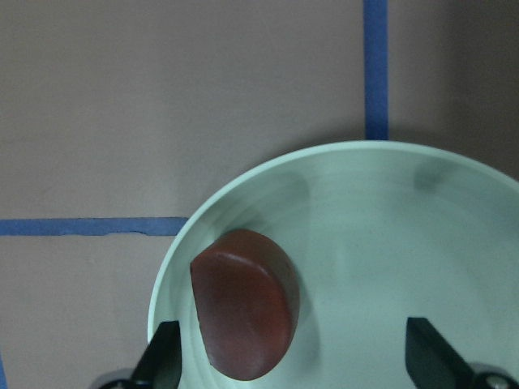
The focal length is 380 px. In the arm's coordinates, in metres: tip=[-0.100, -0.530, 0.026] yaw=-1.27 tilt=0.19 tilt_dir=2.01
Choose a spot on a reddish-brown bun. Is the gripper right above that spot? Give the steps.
Reddish-brown bun: pixel (243, 312)
Spot straight below the gripper: (290, 330)
Error right in the image ≈ -0.019 m
Error up in the image ≈ 0.011 m
Image right, in the arm's axes = (cos(yaw), sin(yaw)) = (cos(-1.27), sin(-1.27)) = (0.296, -0.955)
Image up, in the arm's axes = (-sin(yaw), cos(yaw)) = (0.955, 0.296)
Move = error right × image right + error up × image up = -0.019 × (0.296, -0.955) + 0.011 × (0.955, 0.296) = (0.005, 0.021) m
New position = tip + move = (-0.100, -0.530) + (0.005, 0.021) = (-0.095, -0.509) m
Length of the move = √(0.005² + 0.021²) = 0.022 m
Lined up (within 0.02 m)? 0.022 ≥ 0.02, so no
